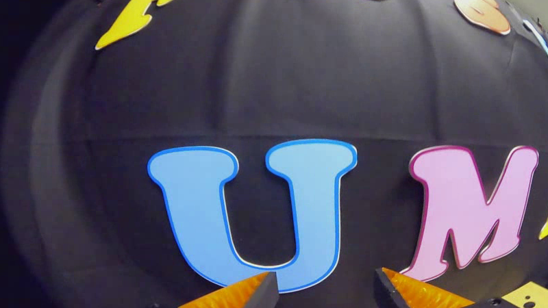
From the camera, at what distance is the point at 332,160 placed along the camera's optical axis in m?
0.30

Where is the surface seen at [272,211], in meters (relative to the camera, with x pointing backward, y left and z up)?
(-0.314, 0.004, -0.095)

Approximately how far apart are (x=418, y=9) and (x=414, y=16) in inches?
1.29

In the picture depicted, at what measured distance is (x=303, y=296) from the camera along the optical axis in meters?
0.32

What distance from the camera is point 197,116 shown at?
33.1 centimetres

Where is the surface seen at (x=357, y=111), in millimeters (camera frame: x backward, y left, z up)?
(-299, -120, 73)

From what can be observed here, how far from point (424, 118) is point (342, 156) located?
154 mm

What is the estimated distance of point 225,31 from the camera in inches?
13.13

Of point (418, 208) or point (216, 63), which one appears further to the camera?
point (216, 63)

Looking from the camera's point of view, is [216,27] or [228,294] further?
[216,27]

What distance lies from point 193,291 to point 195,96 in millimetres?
416

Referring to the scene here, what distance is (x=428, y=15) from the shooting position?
28.0cm

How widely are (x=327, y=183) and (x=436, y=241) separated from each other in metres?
0.24

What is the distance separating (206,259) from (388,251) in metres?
0.31

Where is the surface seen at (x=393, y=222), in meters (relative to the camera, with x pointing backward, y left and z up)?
(-0.291, -0.183, -0.123)

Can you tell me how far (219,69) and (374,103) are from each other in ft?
0.83

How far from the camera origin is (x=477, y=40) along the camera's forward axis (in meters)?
0.26

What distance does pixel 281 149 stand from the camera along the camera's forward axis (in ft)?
1.02

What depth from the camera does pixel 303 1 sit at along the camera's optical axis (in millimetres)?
318

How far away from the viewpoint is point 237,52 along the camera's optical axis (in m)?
0.33

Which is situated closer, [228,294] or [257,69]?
[228,294]
